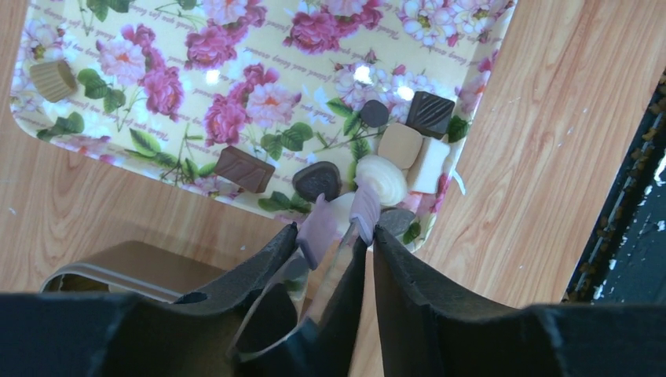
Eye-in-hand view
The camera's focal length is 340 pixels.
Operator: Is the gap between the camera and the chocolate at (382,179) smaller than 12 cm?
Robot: No.
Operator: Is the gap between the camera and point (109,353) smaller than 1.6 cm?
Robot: No.
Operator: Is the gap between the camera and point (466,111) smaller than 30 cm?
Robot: Yes.
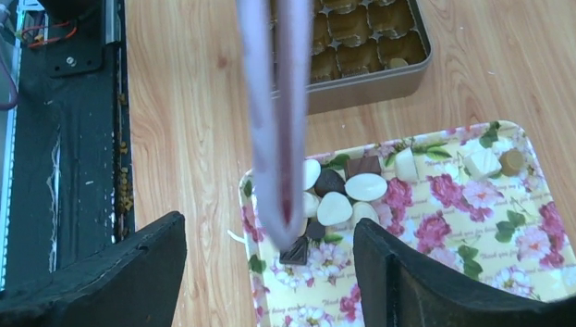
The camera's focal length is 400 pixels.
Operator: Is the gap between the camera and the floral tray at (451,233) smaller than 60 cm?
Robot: Yes.
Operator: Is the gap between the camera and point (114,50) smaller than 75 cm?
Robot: Yes.
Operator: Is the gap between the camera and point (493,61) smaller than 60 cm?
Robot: Yes.
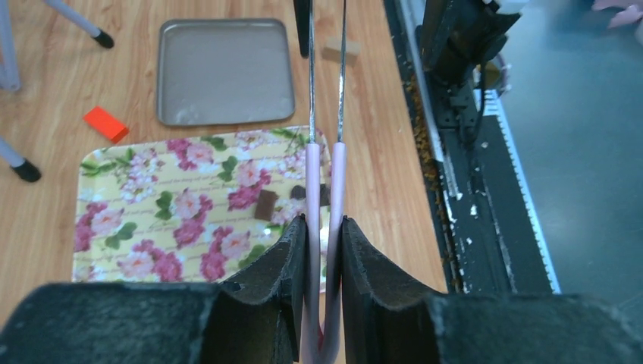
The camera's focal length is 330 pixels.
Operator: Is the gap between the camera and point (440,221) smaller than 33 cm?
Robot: No.
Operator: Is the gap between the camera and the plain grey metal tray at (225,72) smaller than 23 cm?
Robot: No.
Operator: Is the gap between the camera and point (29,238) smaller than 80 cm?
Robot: Yes.
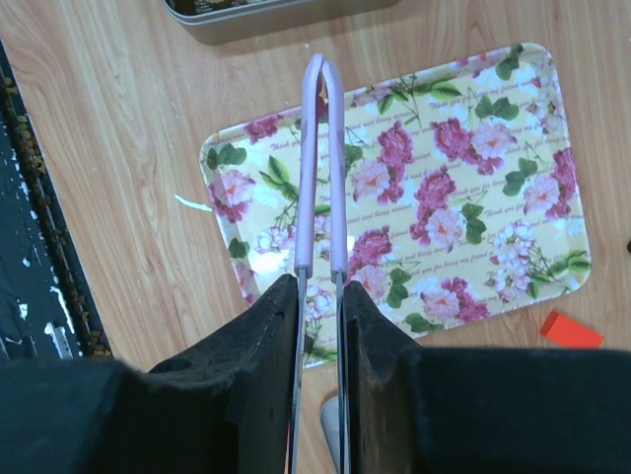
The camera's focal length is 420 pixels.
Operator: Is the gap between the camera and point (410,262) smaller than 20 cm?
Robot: No.
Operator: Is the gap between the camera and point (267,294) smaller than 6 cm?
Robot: No.
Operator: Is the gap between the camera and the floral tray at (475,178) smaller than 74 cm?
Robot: Yes.
